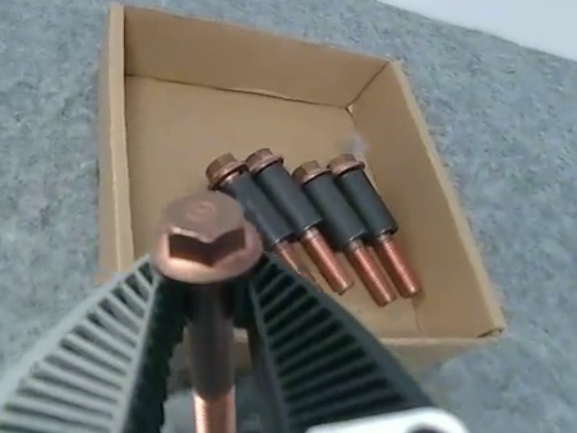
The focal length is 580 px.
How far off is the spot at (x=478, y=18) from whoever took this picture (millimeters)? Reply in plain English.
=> From where the picture was taken, the spot at (x=478, y=18) is about 475 millimetres away.
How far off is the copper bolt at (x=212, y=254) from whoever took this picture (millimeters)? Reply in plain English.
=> From where the picture was taken, the copper bolt at (x=212, y=254) is about 107 millimetres away.
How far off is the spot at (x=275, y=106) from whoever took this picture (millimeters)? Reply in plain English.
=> From where the picture was taken, the spot at (x=275, y=106) is about 321 millimetres away.
